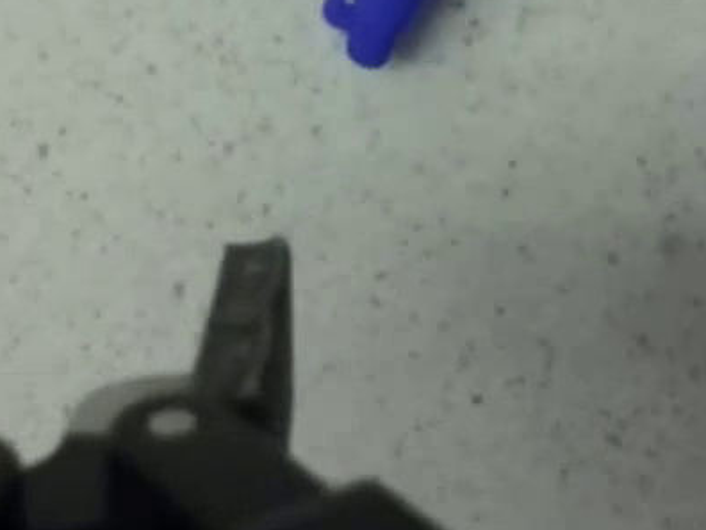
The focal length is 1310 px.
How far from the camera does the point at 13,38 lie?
0.725 feet

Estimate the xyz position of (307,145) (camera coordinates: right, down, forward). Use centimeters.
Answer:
(-0.8, -2.0, 22.0)

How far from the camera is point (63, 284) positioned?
24.2 centimetres

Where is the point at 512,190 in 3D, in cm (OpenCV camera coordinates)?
(2.6, -1.3, 21.7)

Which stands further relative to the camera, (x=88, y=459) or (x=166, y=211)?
(x=166, y=211)

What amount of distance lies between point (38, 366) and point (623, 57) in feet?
0.41

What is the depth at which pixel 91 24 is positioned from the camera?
0.22m

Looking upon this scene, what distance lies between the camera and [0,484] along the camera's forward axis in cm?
11.0

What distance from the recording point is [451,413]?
0.24 m

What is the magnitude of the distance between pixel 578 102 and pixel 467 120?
1.8cm

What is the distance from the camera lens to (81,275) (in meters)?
0.24

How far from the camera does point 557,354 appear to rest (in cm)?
22.9

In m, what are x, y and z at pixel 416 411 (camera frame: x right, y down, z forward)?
(0.011, 0.026, 0.240)

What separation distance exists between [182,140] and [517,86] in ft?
0.19

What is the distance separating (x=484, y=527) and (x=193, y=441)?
0.14 m

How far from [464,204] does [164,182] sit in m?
0.05

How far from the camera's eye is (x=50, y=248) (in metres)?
0.24

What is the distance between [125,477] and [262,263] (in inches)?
1.72

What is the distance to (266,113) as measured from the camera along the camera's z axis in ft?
0.72
